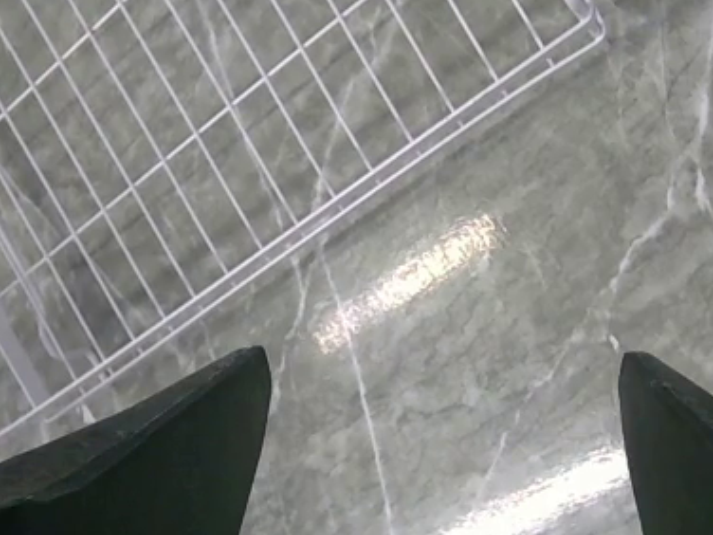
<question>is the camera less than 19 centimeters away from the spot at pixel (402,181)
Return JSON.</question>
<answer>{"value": false}</answer>
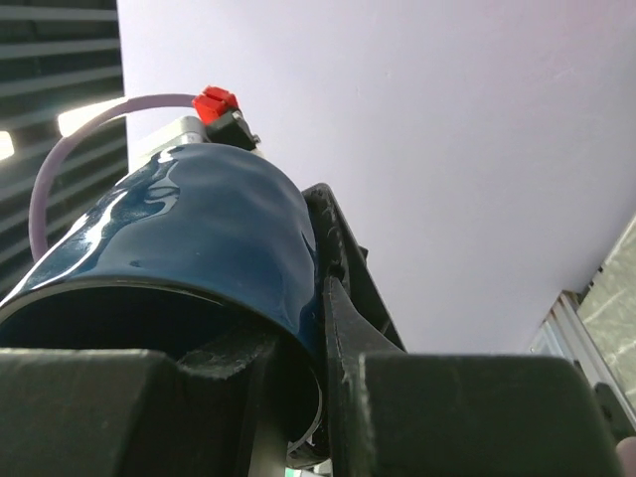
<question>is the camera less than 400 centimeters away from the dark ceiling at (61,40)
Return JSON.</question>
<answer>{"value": true}</answer>
